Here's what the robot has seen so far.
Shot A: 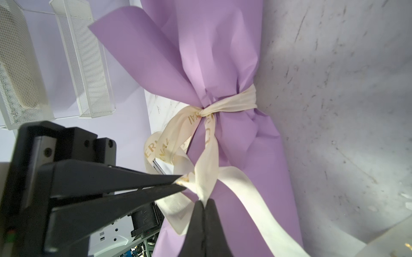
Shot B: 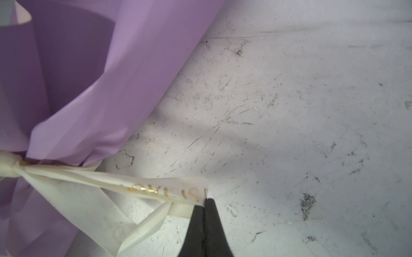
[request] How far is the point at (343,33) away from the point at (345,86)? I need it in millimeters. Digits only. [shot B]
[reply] 70
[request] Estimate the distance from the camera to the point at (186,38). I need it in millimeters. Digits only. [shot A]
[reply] 91
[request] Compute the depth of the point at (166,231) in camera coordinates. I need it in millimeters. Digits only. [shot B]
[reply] 159
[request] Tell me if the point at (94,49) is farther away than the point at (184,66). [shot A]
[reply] Yep
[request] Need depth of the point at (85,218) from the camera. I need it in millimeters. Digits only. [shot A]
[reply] 84
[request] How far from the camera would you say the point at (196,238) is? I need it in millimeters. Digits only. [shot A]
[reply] 63
